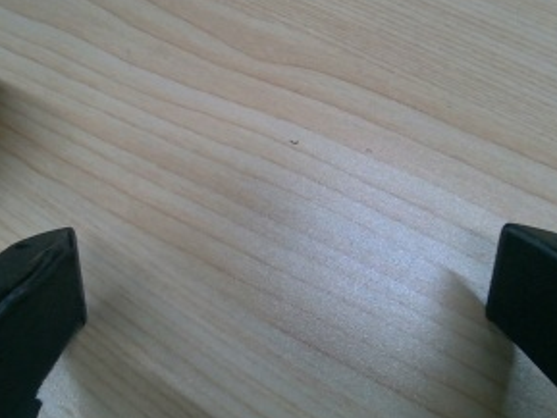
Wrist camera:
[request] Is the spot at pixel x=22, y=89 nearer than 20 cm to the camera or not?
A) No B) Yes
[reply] B
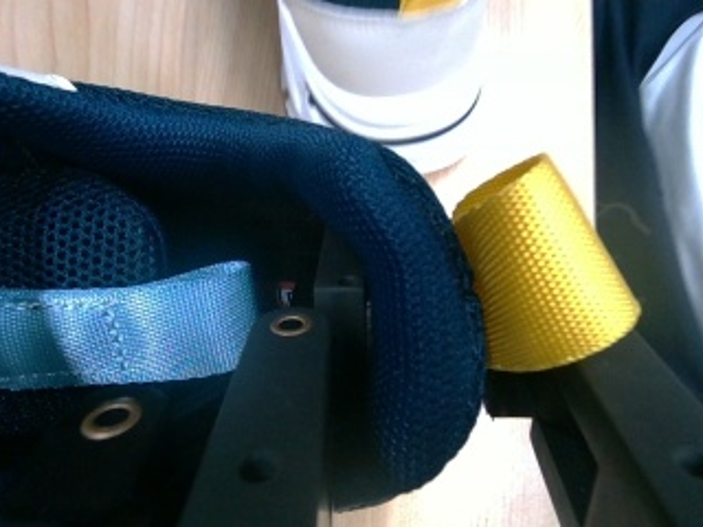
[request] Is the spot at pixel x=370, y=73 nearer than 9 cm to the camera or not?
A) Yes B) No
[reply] B
